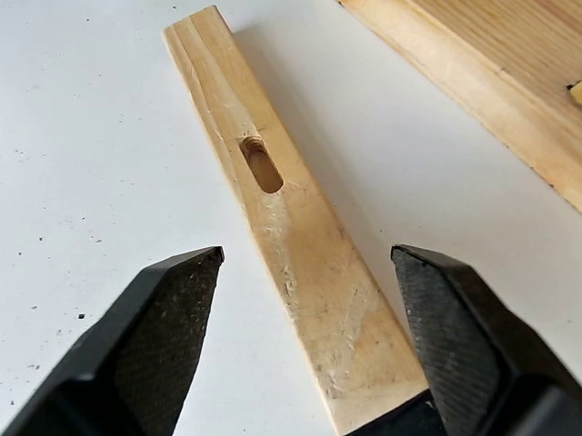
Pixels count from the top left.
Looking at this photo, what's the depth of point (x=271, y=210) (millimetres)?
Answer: 123 millimetres
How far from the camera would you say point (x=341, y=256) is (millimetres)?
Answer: 112 millimetres
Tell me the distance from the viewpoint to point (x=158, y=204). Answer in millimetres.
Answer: 154 millimetres
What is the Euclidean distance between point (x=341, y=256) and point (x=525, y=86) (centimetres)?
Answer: 12.5 centimetres
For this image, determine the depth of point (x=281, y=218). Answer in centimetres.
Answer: 12.1 centimetres
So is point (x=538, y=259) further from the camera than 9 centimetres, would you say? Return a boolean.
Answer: True
